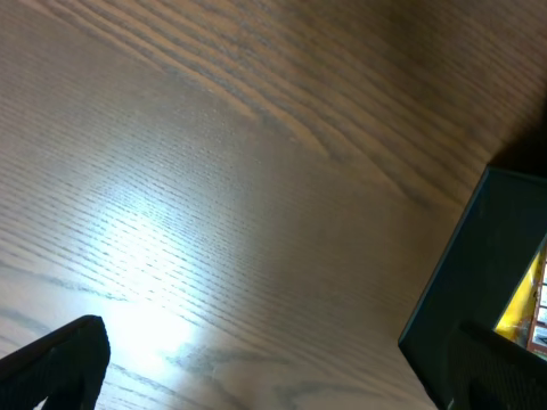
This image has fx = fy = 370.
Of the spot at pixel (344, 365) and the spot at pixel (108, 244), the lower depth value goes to the spot at pixel (108, 244).
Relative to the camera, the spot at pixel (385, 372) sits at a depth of 14.0 in.
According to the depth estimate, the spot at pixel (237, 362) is 13.3 in from the camera.
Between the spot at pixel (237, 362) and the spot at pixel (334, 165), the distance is 7.8 in.
